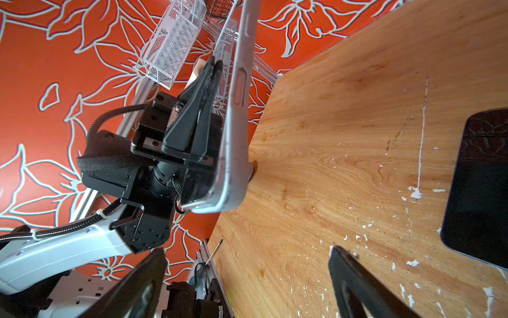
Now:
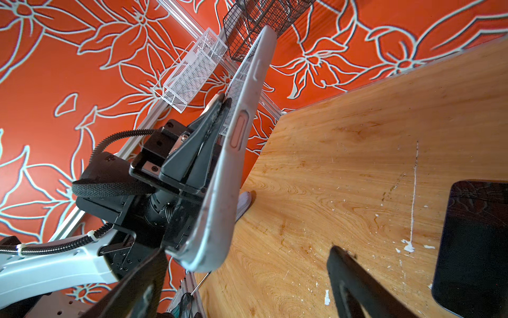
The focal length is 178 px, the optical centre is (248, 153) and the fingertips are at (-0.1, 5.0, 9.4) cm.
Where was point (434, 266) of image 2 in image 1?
[443, 210]
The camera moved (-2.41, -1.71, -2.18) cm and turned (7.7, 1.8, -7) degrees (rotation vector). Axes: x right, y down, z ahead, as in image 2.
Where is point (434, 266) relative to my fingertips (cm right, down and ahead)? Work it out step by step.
In image 1: (443, 210)
Lens distortion: small
Without the rotation = (443, 210) rotated by (-7.7, -1.8, 7) degrees = (433, 260)
Disparity in y = 260 - 266 = -6 px, too small to triangulate
Depth ~ 21.7 cm
Right of the camera ~ 22.7 cm
Down from the camera ~ 12.8 cm
Offset = (right, down, depth) - fingertips = (22.7, 12.8, 21.7) - (-0.1, 5.0, 9.4) = (22.8, 7.8, 12.3) cm
Would closing now pinch that exact spot? no
